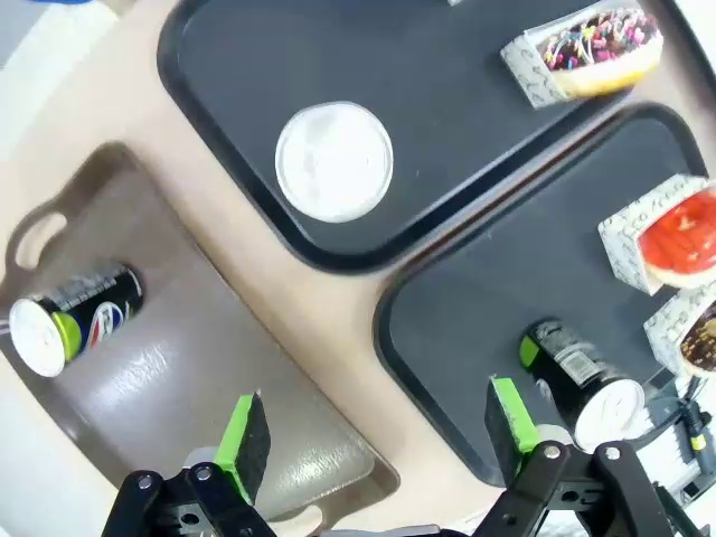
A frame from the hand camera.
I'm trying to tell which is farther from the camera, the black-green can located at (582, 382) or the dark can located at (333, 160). the dark can
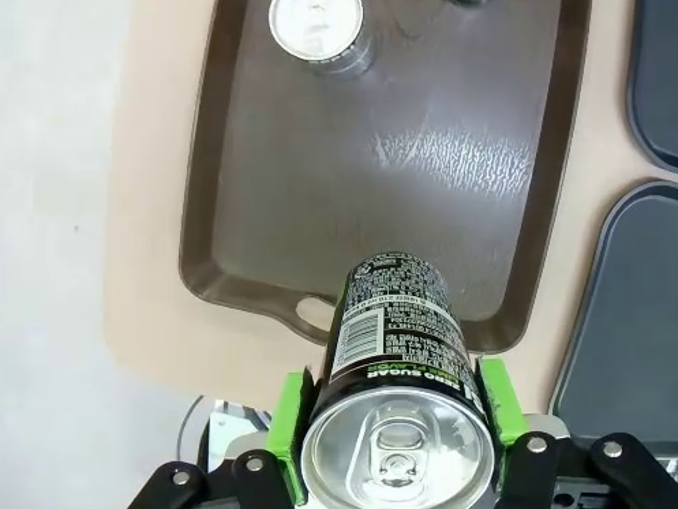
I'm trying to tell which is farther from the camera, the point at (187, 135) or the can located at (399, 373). the point at (187, 135)
